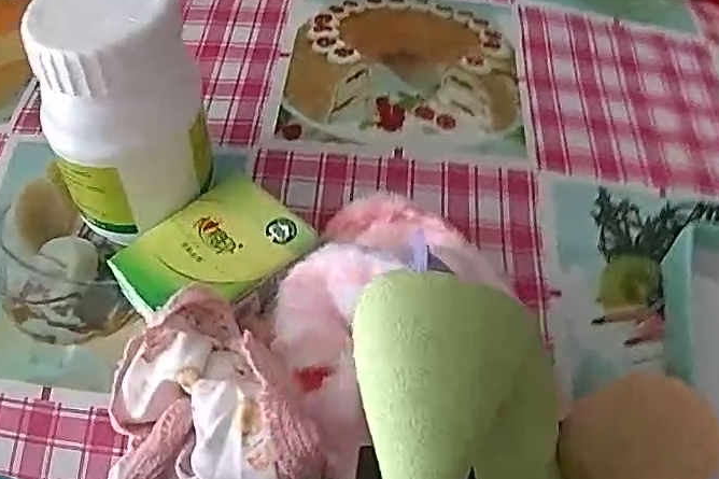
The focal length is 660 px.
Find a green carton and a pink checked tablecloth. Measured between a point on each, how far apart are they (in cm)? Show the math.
Green carton: at (214, 241), depth ≈ 22.3 cm
Pink checked tablecloth: at (623, 96), depth ≈ 31.8 cm
Gap across the image ≈ 19.8 cm
Depth gap = 31.8 - 22.3 = 9.5 cm
Distance = sqrt(gap across the image^2 + depth gap^2) = sqrt(19.8^2 + 9.5^2) = 22.0 cm
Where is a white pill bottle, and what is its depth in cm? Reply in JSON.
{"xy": [117, 85], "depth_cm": 17.5}
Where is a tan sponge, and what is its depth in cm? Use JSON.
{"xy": [645, 435], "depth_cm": 18.6}
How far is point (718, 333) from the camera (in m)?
0.248
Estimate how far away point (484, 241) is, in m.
0.264
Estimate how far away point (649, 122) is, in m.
0.310
